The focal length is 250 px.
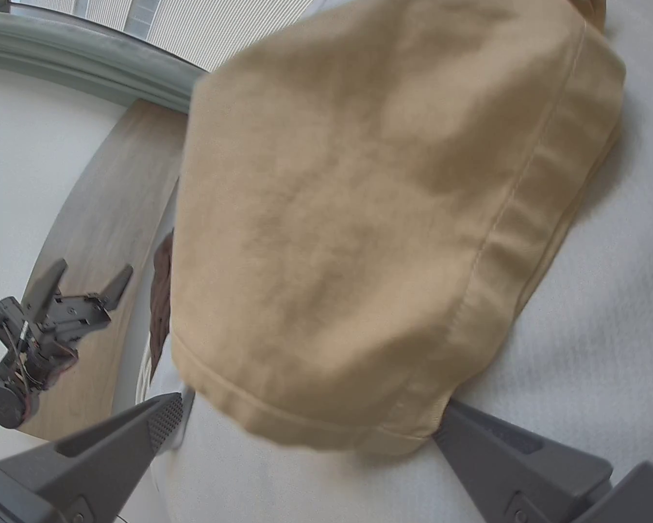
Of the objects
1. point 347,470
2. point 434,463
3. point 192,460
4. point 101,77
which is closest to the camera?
point 434,463

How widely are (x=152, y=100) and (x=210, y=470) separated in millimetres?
1470

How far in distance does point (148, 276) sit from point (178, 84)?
899mm

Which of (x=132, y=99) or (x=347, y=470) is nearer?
(x=347, y=470)

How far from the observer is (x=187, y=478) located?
214 mm

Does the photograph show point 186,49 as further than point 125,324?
Yes

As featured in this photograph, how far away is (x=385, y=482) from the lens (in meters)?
0.078

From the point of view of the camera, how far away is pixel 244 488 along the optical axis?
13.5 cm

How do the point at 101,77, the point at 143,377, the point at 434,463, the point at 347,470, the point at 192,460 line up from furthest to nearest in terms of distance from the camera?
the point at 101,77 > the point at 143,377 > the point at 192,460 > the point at 347,470 > the point at 434,463

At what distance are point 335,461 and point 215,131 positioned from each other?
0.148m

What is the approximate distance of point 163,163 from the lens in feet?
3.107

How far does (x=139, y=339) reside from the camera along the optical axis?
2.337 ft

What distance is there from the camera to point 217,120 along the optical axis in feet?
0.251

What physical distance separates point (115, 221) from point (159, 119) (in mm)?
600

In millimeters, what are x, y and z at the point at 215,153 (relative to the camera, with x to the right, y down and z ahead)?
(-37, -37, 77)

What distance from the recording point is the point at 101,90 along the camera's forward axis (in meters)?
0.806

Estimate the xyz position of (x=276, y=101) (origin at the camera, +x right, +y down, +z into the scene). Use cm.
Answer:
(-1.5, -5.2, 7.3)

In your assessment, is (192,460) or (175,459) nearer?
(192,460)

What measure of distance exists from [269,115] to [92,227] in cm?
105.5

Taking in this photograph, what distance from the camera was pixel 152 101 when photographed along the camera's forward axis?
0.953 meters

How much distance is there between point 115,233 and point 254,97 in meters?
1.018

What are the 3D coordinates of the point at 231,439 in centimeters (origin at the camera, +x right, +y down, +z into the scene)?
(-7.5, 14.8, 17.0)

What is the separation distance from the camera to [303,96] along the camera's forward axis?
0.234 feet
